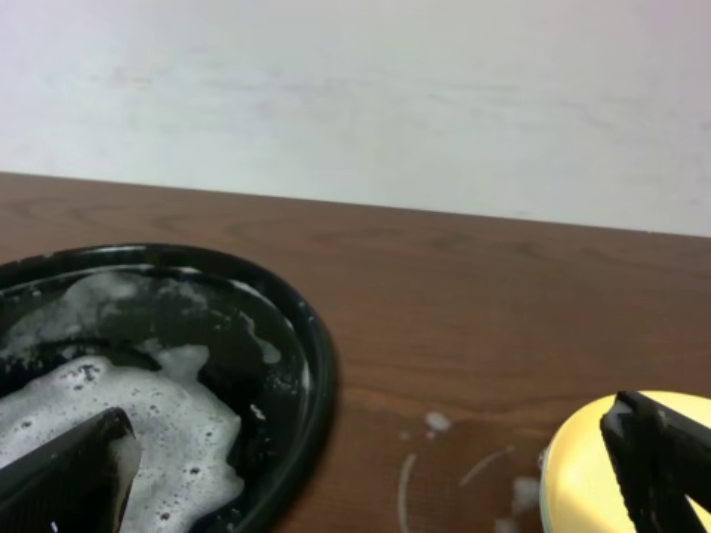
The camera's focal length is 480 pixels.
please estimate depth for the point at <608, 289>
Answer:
46.5 cm
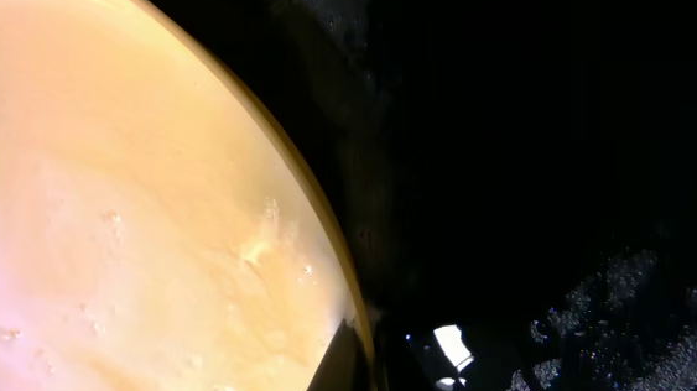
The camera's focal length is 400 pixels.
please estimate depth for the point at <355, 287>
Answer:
9.0 cm
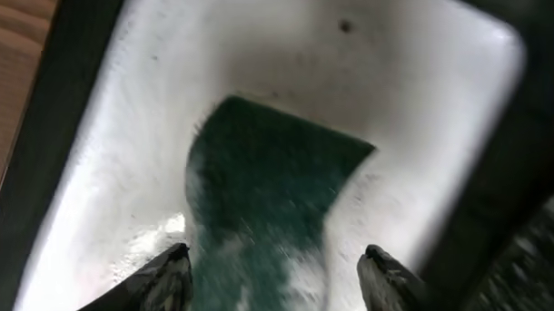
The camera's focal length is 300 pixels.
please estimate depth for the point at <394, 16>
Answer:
13.2 cm
